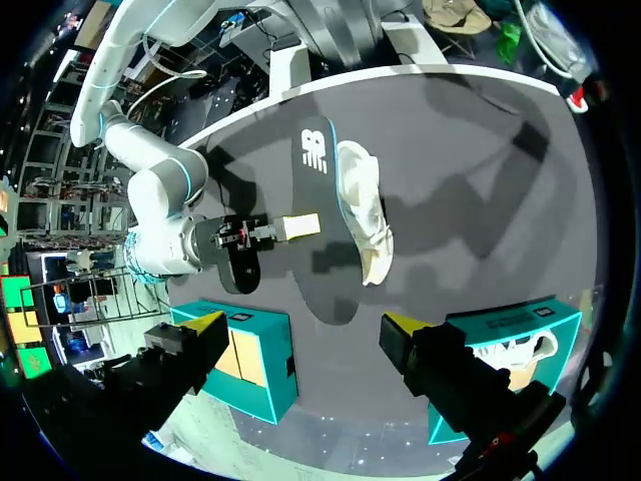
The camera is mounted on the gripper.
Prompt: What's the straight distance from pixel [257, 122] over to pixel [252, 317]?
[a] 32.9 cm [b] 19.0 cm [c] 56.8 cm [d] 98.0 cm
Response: c

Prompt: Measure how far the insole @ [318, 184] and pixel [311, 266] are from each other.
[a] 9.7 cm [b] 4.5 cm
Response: a

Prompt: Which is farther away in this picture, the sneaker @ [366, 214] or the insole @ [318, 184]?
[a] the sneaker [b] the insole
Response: a

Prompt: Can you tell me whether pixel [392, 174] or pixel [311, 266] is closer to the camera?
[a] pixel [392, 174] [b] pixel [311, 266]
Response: b

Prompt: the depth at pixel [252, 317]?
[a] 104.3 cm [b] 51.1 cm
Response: b

